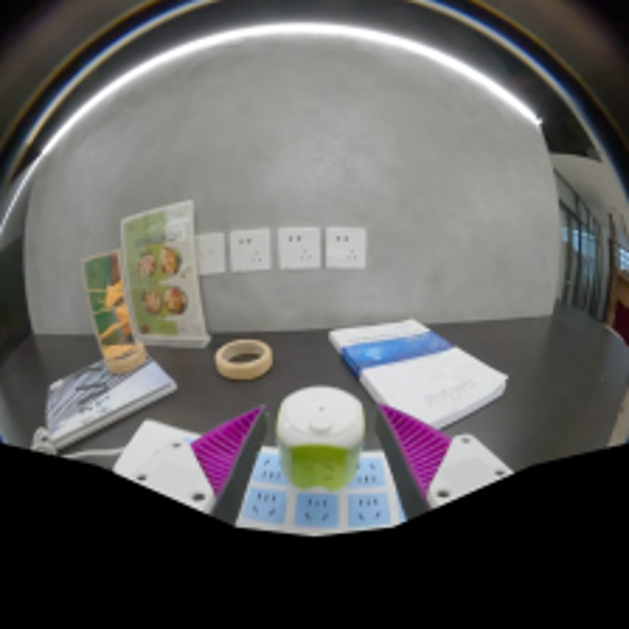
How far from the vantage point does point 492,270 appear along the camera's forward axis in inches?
22.31

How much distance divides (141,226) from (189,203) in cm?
13.5

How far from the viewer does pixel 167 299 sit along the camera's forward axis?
466 millimetres

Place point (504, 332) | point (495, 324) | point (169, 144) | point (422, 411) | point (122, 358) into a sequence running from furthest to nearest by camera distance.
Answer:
1. point (495, 324)
2. point (504, 332)
3. point (169, 144)
4. point (122, 358)
5. point (422, 411)

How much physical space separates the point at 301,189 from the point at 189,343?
0.41 m

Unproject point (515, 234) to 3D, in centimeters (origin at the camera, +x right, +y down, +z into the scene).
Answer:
(62.4, -24.7, 53.5)

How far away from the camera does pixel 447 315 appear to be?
597mm

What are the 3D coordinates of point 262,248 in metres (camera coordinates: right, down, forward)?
(-0.110, -0.138, 0.499)

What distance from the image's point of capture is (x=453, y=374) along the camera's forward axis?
342 mm

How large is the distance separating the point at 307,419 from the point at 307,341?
37.4cm

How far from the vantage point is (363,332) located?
19.91 inches

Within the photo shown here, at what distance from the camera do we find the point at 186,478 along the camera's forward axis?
0.07 metres

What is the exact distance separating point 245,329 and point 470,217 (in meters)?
0.64

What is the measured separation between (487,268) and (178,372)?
796mm

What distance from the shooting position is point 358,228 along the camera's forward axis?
1.651 feet

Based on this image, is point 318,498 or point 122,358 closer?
point 318,498

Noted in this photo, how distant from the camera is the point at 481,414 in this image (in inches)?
10.77

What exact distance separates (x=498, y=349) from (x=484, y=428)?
288 mm

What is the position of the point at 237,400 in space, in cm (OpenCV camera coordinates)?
(-11.4, 12.7, 33.4)

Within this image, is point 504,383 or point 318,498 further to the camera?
point 504,383

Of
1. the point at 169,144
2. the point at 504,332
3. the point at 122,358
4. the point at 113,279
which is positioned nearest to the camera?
the point at 113,279

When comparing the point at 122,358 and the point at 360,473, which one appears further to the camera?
the point at 122,358

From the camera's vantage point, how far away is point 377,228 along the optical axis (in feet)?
1.67
